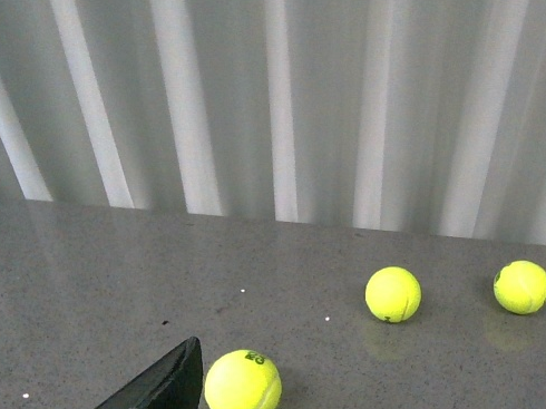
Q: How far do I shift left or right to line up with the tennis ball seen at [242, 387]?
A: left 0.092 meters
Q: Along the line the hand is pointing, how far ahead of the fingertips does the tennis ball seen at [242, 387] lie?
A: 0.199 meters
